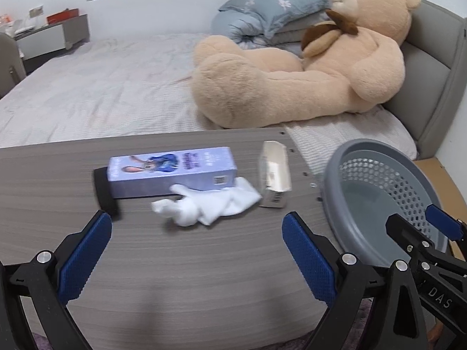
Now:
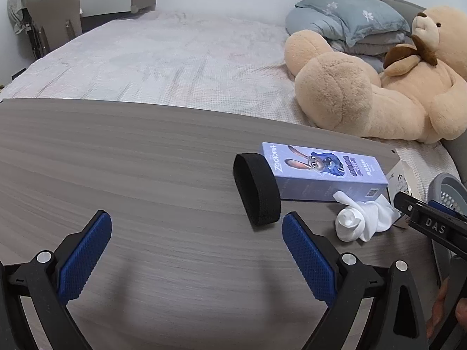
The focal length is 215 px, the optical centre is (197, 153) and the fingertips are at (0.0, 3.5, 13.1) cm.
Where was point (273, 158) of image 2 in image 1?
[114, 168]
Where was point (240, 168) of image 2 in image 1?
[95, 179]
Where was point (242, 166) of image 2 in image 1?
[98, 177]
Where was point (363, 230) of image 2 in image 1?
[198, 215]
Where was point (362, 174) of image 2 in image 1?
[200, 166]
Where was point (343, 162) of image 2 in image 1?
[180, 159]
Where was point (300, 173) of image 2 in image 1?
[132, 175]
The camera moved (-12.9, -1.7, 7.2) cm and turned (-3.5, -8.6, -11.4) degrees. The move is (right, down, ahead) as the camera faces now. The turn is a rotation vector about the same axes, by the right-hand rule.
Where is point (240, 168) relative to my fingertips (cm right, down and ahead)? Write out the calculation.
Same point in image 1: (95, 179)
Lens distortion: too large to triangulate
Estimated depth ≈ 19.6 cm
Right of the camera = (x − centre x) × depth ÷ focal length = (240 − 197) × 19.6 ÷ 215 = 3.9 cm
Down from the camera = (y − centre y) × depth ÷ focal length = (168 − 153) × 19.6 ÷ 215 = 1.4 cm
From the fingertips = (right, down, depth) − fingertips = (3.9, 1.4, 19.6) − (0.0, 3.5, 13.1) = (3.9, -2.1, 6.5) cm
Would the fingertips close on that exact spot? no
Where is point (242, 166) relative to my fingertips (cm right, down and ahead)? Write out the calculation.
Same point in image 1: (98, 177)
Lens distortion: too large to triangulate
Estimated depth ≈ 19.3 cm
Right of the camera = (x − centre x) × depth ÷ focal length = (242 − 197) × 19.3 ÷ 215 = 4.0 cm
Down from the camera = (y − centre y) × depth ÷ focal length = (166 − 153) × 19.3 ÷ 215 = 1.2 cm
From the fingertips = (right, down, depth) − fingertips = (4.0, 1.2, 19.3) − (0.0, 3.5, 13.1) = (4.0, -2.3, 6.2) cm
Would the fingertips close on that exact spot? no
